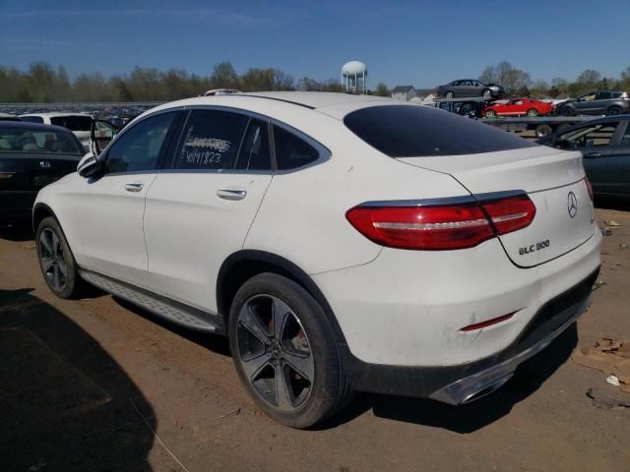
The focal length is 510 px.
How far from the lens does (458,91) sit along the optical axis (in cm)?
3159

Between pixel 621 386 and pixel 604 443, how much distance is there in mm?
680

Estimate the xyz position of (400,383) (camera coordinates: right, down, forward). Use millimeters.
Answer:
(372, 648, 2248)

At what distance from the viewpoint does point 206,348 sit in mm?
3695

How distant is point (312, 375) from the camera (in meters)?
2.50

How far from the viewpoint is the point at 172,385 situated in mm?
3170

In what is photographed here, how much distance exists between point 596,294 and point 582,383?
1.69 meters

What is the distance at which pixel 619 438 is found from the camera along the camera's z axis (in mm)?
2564

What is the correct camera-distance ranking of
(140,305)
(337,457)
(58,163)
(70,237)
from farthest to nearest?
(58,163) > (70,237) > (140,305) > (337,457)

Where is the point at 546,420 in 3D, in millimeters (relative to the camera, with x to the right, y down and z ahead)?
(1229, 978, 2727)

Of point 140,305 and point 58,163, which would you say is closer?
point 140,305

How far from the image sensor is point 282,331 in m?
2.64

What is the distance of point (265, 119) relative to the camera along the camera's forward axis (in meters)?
2.88

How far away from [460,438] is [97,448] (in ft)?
6.01

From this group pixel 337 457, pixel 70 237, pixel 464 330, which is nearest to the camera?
pixel 464 330

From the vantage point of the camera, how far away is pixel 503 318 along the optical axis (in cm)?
217

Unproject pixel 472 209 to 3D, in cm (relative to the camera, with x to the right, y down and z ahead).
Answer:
(65, -11, 212)

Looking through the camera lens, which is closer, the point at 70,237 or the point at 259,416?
the point at 259,416

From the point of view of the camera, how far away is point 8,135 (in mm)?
7211

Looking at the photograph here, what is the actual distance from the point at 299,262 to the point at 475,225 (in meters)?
0.80

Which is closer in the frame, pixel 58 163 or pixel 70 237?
pixel 70 237

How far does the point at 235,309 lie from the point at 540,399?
1802 millimetres

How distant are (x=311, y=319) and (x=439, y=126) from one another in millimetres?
1381
